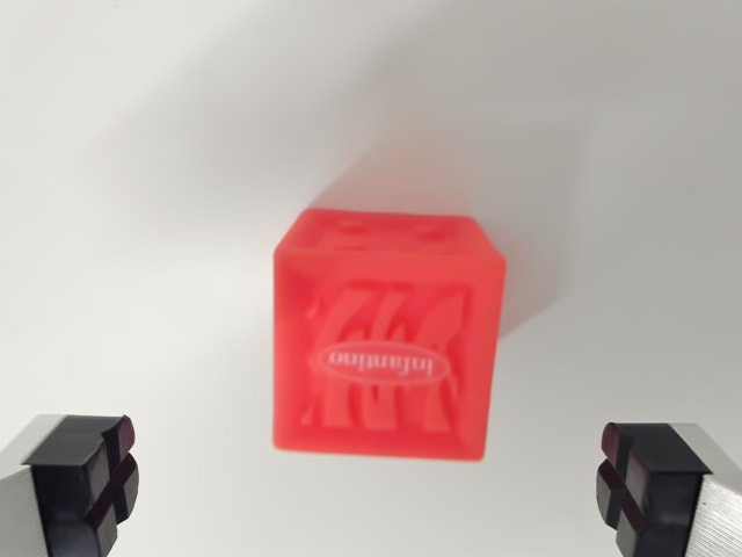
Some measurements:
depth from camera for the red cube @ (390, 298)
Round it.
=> Approx. 14 cm
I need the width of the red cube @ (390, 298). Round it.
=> Approx. 5 cm
